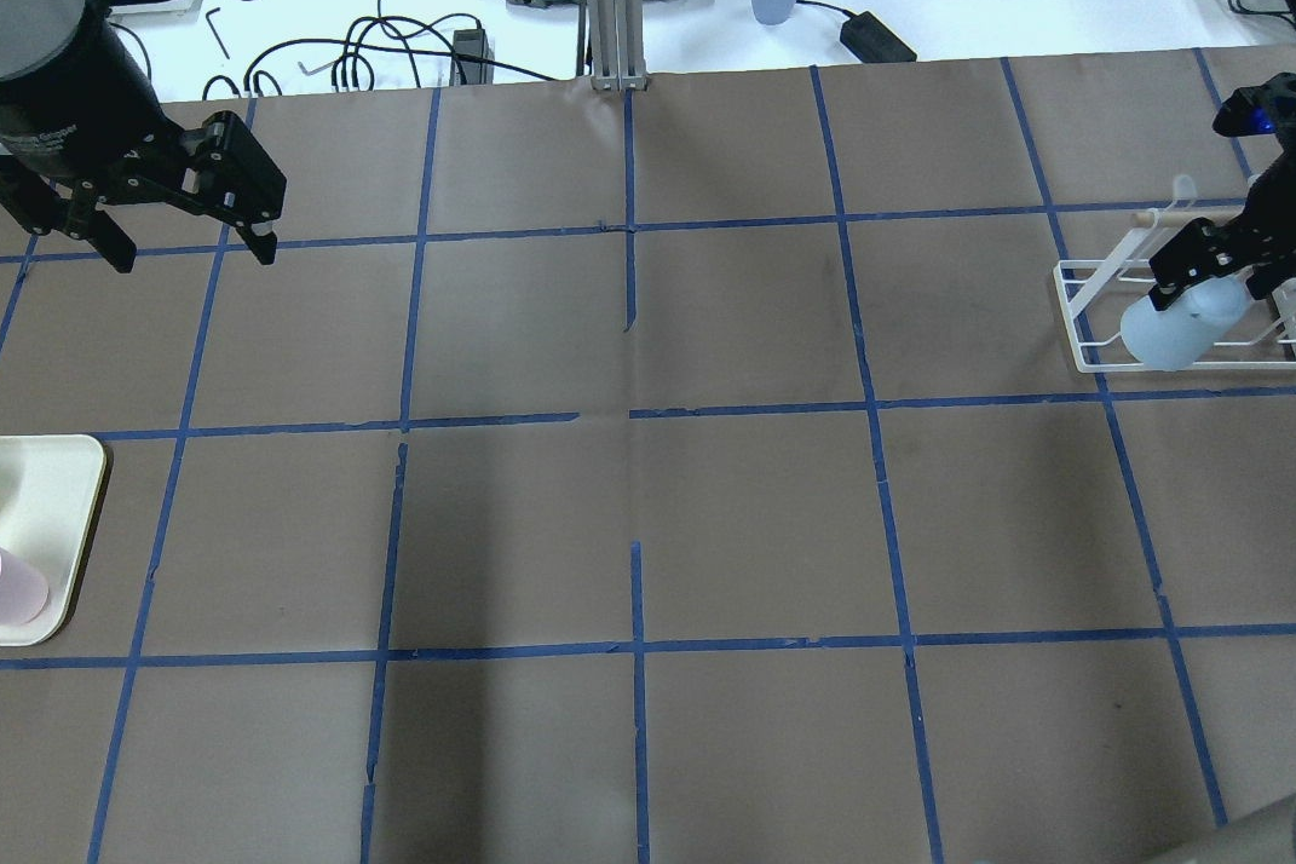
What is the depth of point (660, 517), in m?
0.834
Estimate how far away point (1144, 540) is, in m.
0.801
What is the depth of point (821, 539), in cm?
82.1
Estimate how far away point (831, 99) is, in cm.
104.4
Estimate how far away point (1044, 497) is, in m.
0.826
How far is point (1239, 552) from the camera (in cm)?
79.7
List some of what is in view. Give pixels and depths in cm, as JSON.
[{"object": "aluminium frame post", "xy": [617, 46], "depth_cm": 100.3}, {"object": "cream plastic tray", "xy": [42, 490], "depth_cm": 87.8}, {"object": "black allen key", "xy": [207, 17], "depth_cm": 128.9}, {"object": "black cable bundle", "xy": [369, 34], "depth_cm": 123.1}, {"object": "blue cup on desk", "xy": [772, 9], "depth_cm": 118.8}]
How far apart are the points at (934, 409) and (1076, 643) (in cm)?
25.3
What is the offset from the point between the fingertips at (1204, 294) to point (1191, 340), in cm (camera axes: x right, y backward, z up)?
-1.2, 0.1, -4.1
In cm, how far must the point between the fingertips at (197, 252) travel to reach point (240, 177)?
10.3
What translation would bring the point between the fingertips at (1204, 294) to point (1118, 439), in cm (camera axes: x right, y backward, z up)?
-2.0, -9.4, -13.0
